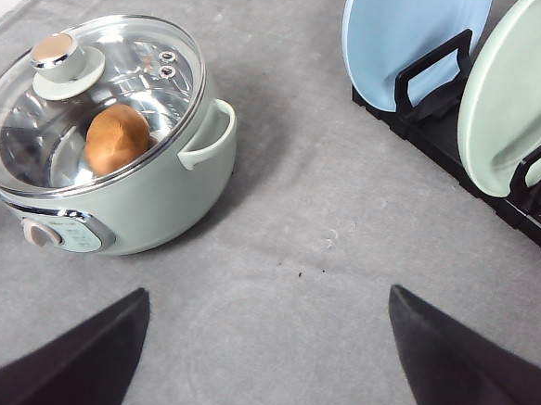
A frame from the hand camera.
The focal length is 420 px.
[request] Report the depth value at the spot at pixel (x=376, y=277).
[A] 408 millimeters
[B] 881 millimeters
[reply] A
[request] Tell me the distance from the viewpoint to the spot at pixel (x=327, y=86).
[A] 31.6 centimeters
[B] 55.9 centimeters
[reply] B
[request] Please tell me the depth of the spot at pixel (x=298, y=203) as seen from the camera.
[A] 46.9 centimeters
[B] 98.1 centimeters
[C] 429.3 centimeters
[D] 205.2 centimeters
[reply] A
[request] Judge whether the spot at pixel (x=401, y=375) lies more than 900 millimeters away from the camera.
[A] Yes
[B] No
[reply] B
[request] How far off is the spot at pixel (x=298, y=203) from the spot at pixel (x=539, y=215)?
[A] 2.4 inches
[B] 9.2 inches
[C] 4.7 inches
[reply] B
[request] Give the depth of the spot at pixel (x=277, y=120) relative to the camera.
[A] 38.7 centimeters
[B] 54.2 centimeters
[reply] B
